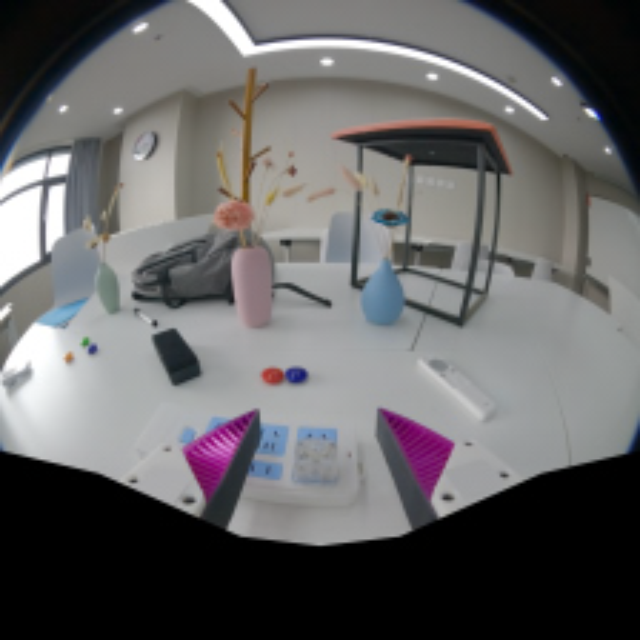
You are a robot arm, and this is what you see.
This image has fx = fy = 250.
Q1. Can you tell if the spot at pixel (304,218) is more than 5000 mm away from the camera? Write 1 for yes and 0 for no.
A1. 0

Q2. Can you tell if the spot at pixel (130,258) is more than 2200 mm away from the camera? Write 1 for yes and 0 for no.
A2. 0

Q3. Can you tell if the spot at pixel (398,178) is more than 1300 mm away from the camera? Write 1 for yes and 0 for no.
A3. 1

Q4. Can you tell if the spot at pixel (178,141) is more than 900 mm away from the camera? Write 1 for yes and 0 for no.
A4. 1

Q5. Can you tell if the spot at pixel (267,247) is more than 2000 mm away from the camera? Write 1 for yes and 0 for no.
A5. 0

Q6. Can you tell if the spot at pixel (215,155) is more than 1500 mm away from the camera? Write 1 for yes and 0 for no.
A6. 1

